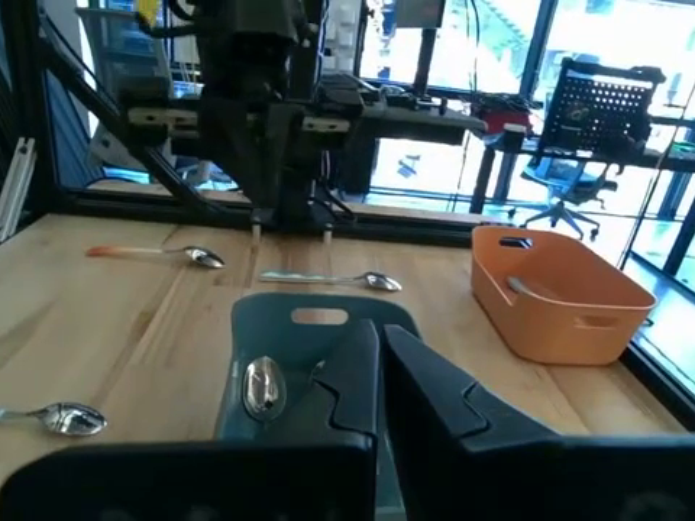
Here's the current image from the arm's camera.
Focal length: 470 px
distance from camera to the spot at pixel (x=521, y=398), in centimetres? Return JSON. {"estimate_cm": 42.8}
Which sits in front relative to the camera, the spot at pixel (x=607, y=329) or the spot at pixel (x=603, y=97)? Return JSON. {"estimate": "spot at pixel (x=607, y=329)"}
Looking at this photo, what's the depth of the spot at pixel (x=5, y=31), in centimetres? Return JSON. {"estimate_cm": 57.8}
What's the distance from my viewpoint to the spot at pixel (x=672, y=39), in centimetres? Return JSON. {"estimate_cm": 333.4}
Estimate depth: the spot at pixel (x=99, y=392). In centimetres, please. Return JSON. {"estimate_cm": 37.0}
